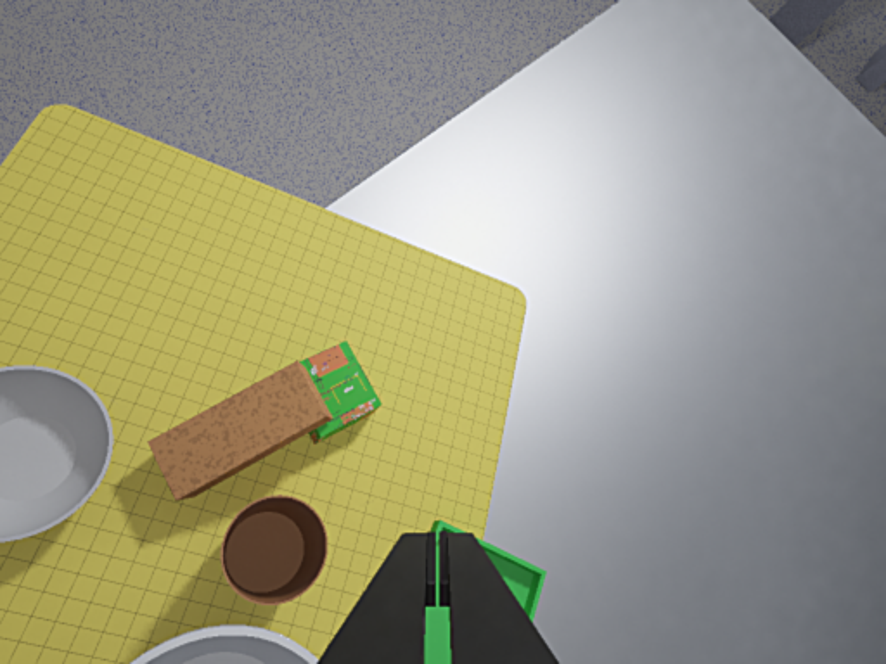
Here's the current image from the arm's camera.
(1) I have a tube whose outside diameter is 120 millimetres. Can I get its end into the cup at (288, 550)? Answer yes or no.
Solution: no
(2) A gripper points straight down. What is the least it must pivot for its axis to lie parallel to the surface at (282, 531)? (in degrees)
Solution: about 90°
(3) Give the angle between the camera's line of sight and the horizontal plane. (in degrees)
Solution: about 61°
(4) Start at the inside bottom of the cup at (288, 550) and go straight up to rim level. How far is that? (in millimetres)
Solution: about 80 millimetres
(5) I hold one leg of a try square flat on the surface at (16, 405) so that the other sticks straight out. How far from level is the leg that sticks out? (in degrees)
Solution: about 51°
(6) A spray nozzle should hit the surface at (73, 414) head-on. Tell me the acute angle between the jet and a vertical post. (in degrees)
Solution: about 41°
